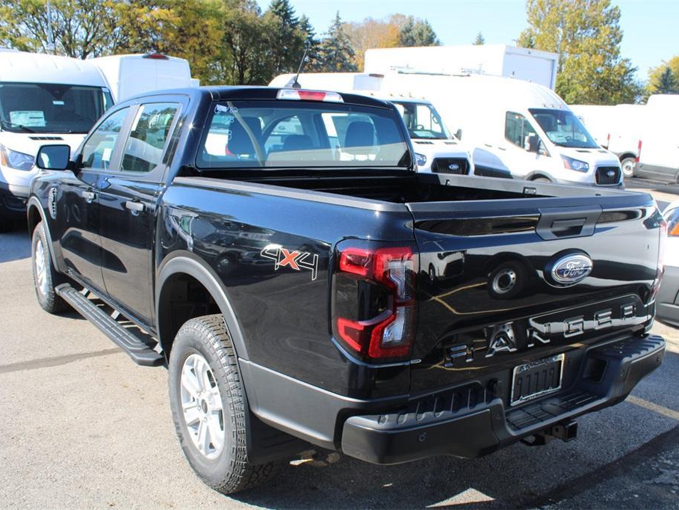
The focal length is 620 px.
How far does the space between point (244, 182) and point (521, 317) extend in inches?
57.1

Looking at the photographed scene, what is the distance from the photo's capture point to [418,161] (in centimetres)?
1160

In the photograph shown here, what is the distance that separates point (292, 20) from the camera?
1746 inches

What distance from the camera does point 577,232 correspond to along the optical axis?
2747 millimetres

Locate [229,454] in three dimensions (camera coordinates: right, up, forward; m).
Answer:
(-0.51, -0.92, 2.87)

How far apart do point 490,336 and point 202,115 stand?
206 cm

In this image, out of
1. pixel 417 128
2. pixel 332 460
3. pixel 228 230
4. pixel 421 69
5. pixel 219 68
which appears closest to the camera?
pixel 228 230

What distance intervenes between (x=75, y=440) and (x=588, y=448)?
3.01m

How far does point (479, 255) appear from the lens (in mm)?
2436

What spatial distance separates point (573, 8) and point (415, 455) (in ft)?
154

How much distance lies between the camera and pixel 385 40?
6894cm

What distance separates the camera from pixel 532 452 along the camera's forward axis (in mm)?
3646

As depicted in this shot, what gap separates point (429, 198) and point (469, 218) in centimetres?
215

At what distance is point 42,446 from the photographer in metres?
3.49

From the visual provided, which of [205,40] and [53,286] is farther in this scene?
[205,40]

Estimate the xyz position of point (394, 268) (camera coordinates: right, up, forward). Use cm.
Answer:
(20, -5, 225)

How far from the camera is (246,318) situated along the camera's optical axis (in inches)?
108

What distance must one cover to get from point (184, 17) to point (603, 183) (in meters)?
22.8

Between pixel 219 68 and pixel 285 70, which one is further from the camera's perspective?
pixel 285 70

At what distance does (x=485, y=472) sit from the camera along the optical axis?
3.41 m

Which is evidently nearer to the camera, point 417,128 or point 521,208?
point 521,208

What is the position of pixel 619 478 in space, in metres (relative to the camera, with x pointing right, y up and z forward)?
(1.52, -1.21, 3.39)

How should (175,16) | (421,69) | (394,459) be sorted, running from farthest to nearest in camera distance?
(175,16) > (421,69) > (394,459)
